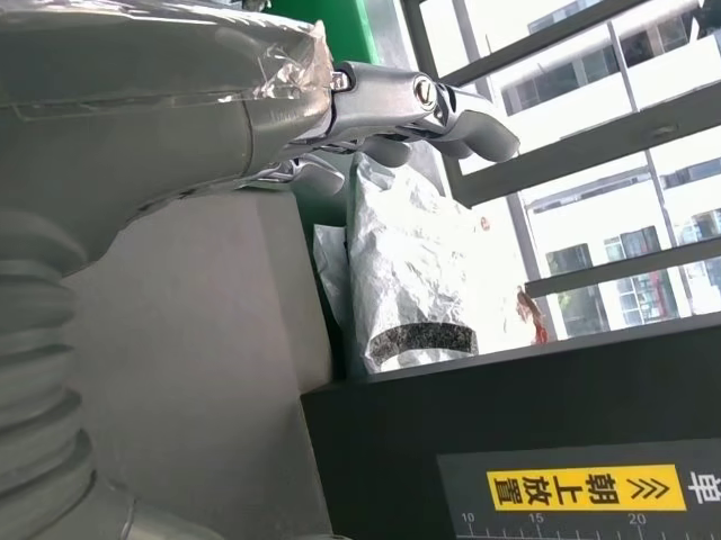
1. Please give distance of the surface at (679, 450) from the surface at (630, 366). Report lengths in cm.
4.4 cm
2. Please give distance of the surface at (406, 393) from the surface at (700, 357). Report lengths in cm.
16.0 cm
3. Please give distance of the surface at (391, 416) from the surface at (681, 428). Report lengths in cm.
16.0 cm
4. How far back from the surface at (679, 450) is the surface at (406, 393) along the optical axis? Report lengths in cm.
8.4 cm
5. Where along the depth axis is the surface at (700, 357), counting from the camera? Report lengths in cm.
20.8 cm
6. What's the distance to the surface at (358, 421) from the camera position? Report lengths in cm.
32.0 cm
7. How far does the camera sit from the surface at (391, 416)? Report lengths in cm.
30.6 cm
